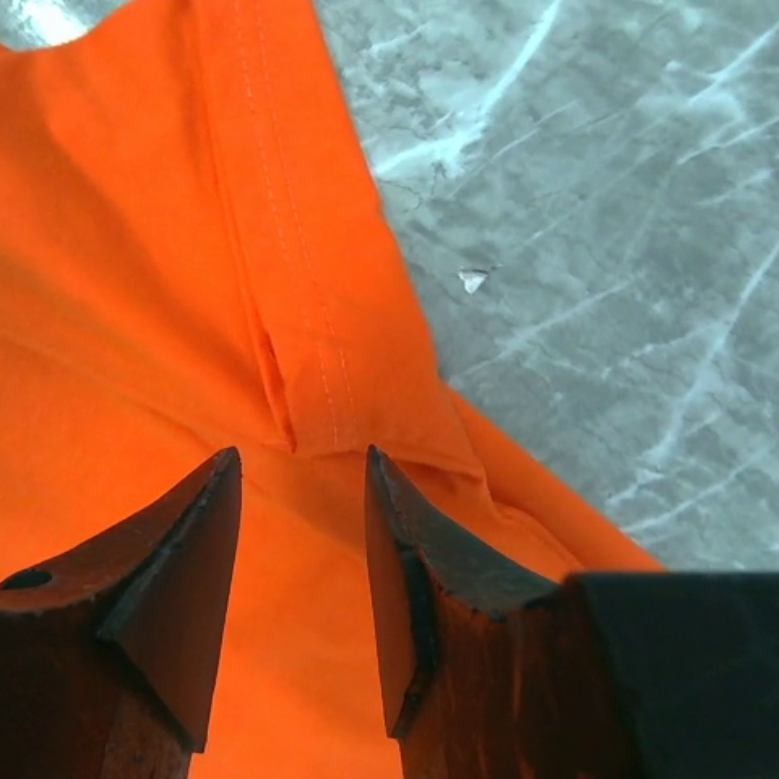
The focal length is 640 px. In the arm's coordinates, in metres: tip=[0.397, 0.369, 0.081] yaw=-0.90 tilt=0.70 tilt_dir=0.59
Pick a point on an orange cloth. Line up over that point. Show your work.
Orange cloth: pixel (91, 263)
Spot straight below the gripper: (297, 431)
Offset right in the image ≈ -0.056 m
Offset up in the image ≈ 0.047 m
Image right, in the arm's axes = (cos(yaw), sin(yaw)) = (cos(-0.90), sin(-0.90)) = (0.622, -0.783)
Image up, in the arm's axes = (-sin(yaw), cos(yaw)) = (0.783, 0.622)
Move = offset right × image right + offset up × image up = -0.056 × (0.622, -0.783) + 0.047 × (0.783, 0.622) = (0.002, 0.073) m
Goal = tip + move = (0.397, 0.369) + (0.002, 0.073) = (0.399, 0.442) m
Distance to move = √(0.002² + 0.073²) = 0.073 m
Lined up to begin with (within 0.02 m)? 0.073 ≥ 0.02, so no
